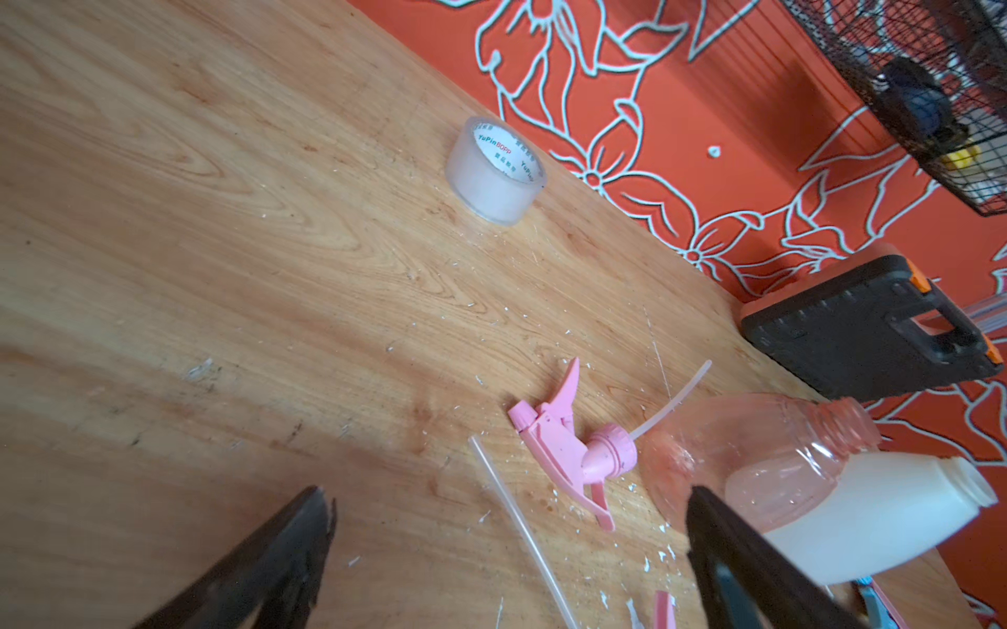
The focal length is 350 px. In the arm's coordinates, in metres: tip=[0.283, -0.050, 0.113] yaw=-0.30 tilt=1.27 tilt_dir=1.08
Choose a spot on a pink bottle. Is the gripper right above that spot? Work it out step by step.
Pink bottle: pixel (767, 448)
Spot straight below the gripper: (393, 560)
Offset right in the image ≈ 0.190 m
Offset up in the image ≈ 0.057 m
Image right, in the arm's axes = (cos(yaw), sin(yaw)) = (cos(-0.30), sin(-0.30)) = (0.955, -0.296)
Image up, in the arm's axes = (-sin(yaw), cos(yaw)) = (0.296, 0.955)
Move = offset right × image right + offset up × image up = 0.190 × (0.955, -0.296) + 0.057 × (0.296, 0.955) = (0.198, -0.002) m
Target = tip + move = (0.283, -0.050) + (0.198, -0.002) = (0.481, -0.052) m
Length of the move = √(0.198² + (-0.002)²) = 0.198 m
Lined up (within 0.02 m)? 0.198 ≥ 0.02, so no
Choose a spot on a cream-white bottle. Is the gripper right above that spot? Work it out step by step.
Cream-white bottle: pixel (900, 503)
Spot straight below the gripper: (393, 560)
Offset right in the image ≈ 0.287 m
Offset up in the image ≈ 0.037 m
Image right, in the arm's axes = (cos(yaw), sin(yaw)) = (cos(-0.30), sin(-0.30)) = (0.955, -0.296)
Image up, in the arm's axes = (-sin(yaw), cos(yaw)) = (0.296, 0.955)
Move = offset right × image right + offset up × image up = 0.287 × (0.955, -0.296) + 0.037 × (0.296, 0.955) = (0.285, -0.050) m
Target = tip + move = (0.283, -0.050) + (0.285, -0.050) = (0.568, -0.100) m
Length of the move = √(0.285² + (-0.050)²) = 0.289 m
Lined up (within 0.02 m)? 0.289 ≥ 0.02, so no
